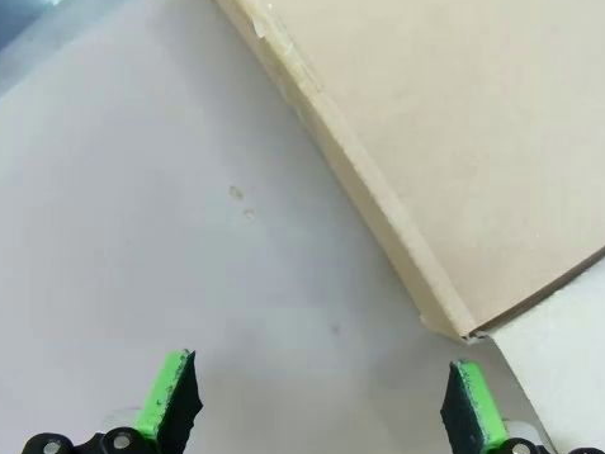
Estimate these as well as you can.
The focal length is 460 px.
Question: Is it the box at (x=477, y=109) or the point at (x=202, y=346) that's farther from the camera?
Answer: point at (x=202, y=346)

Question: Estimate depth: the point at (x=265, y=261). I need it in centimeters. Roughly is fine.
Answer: 25

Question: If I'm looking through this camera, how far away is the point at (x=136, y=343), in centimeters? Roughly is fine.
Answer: 25

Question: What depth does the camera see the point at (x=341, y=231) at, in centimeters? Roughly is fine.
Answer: 25

